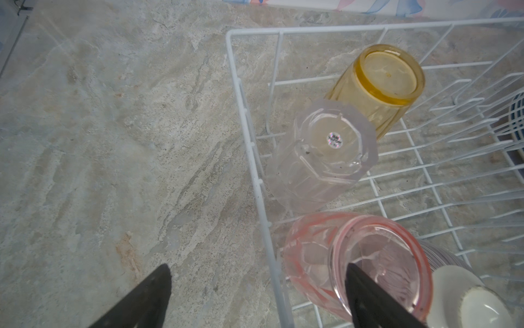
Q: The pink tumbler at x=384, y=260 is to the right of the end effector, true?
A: yes
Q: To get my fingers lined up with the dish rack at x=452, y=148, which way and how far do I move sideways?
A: right: 12.2in
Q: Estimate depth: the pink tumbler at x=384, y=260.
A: 4.6in
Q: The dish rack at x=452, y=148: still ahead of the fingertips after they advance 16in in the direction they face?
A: no
